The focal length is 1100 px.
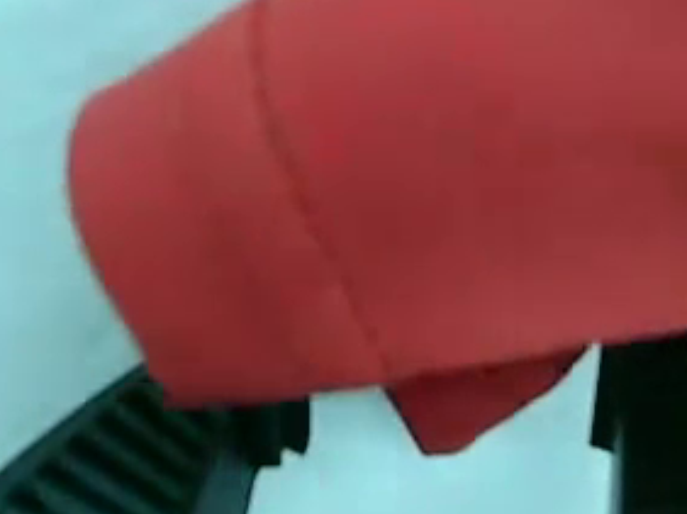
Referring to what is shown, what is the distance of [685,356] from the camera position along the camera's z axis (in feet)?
0.39

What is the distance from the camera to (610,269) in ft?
0.29

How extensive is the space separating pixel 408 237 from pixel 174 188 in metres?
0.02

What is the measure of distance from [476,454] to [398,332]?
2.10 inches

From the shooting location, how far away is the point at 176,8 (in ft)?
0.36

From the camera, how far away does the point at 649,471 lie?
3.93 inches

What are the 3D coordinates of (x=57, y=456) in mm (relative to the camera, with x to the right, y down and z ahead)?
(-26, 18, 102)

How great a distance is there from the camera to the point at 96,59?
113 mm

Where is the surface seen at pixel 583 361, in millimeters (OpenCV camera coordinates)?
(29, 13, 136)

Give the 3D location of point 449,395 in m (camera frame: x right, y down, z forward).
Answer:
(0.012, 0.016, 0.129)

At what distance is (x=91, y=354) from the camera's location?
0.433 ft

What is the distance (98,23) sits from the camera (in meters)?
0.11

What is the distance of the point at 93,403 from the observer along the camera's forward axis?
11.0 cm

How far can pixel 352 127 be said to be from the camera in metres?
0.09
